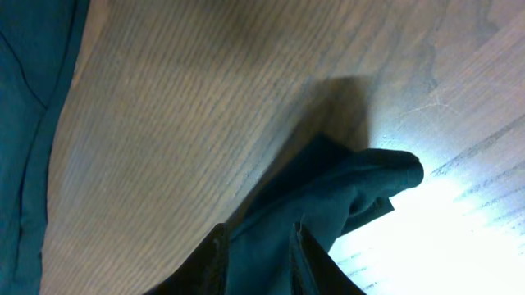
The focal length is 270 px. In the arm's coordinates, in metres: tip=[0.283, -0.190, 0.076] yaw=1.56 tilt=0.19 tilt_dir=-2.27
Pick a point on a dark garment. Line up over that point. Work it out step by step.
Dark garment: pixel (41, 24)
Spot straight below the gripper: (279, 158)
Error right in the image ~ -0.156 m
Error up in the image ~ 0.085 m
Image right, in the arm's axes = (cos(yaw), sin(yaw)) = (cos(1.56), sin(1.56)) = (0.011, 1.000)
Image up, in the arm's axes = (-sin(yaw), cos(yaw)) = (-1.000, 0.011)
Move = error right * image right + error up * image up = -0.156 * (0.011, 1.000) + 0.085 * (-1.000, 0.011) = (-0.087, -0.155) m
New position = tip + move = (0.283, -0.190) + (-0.087, -0.155) = (0.196, -0.345) m
Distance to move = sqrt((-0.087)**2 + (-0.155)**2) = 0.178 m
Lined up before the move (within 0.02 m)? 0.178 >= 0.02, so no
